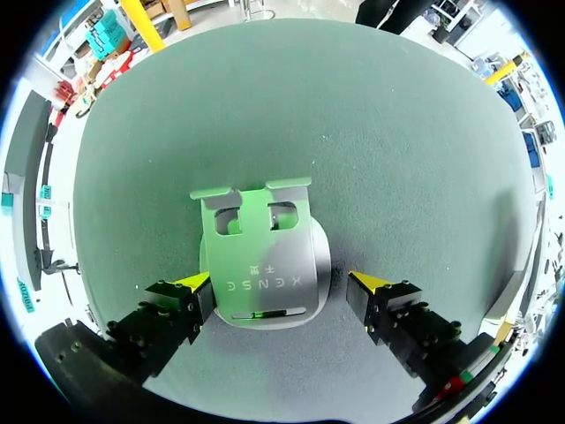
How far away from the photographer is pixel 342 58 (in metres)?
0.127

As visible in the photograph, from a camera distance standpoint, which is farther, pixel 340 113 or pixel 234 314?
pixel 340 113

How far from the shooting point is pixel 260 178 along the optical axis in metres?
0.115

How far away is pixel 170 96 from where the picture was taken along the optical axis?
4.63 inches

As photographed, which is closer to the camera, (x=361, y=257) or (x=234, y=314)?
(x=234, y=314)

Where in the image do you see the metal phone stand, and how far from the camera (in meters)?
(260, 266), 0.093 meters

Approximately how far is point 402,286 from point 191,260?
12.2 cm

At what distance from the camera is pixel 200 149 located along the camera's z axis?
4.54 inches

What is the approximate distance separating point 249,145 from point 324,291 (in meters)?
0.107

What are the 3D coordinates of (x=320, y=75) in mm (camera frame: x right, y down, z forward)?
(30, -109, 124)

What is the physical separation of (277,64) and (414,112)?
0.429 feet

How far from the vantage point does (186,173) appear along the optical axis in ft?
0.372

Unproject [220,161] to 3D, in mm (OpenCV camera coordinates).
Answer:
(-42, -30, 115)

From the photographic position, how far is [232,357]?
0.342 feet

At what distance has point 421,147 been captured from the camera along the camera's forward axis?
0.403 ft

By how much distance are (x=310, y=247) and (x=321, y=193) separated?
3.8 centimetres

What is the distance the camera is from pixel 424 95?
5.08 inches
